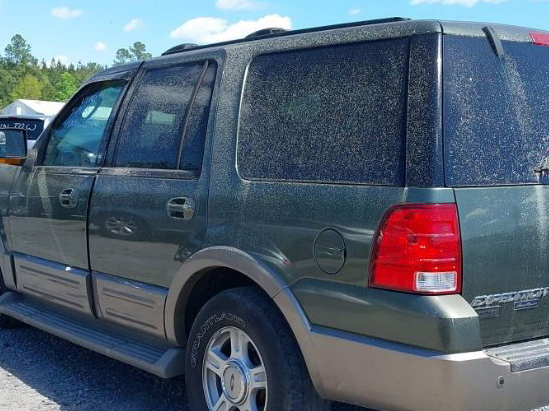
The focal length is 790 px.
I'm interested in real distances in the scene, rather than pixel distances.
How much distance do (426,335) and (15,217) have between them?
12.2 ft

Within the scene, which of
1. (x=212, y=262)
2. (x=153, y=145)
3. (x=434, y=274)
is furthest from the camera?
(x=153, y=145)

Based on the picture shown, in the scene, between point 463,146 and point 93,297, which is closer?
point 463,146

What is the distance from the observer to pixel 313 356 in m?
3.40

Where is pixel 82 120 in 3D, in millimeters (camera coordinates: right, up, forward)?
(-1264, 561, 5311)

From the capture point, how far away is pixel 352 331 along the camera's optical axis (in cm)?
326

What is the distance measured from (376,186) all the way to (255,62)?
1161 millimetres

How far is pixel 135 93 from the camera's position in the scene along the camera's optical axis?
4.89 metres

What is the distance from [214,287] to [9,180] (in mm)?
2458

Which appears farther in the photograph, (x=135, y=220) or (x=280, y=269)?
(x=135, y=220)

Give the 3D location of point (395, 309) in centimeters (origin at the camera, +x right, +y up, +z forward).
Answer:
(48, -41, 310)

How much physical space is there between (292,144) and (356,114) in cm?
40

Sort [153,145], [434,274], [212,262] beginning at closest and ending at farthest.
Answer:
1. [434,274]
2. [212,262]
3. [153,145]

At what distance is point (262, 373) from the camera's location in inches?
146

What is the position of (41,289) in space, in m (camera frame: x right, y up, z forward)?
(-1.59, -0.58, 5.50)

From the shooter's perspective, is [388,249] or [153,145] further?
[153,145]

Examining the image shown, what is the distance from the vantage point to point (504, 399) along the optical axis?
10.1 ft

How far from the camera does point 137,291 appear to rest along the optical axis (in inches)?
176

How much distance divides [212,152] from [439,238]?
1.48m

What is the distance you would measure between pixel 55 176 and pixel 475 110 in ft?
10.1

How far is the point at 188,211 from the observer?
4.13 metres

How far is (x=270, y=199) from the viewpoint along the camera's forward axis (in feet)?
12.1

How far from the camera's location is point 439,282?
120 inches
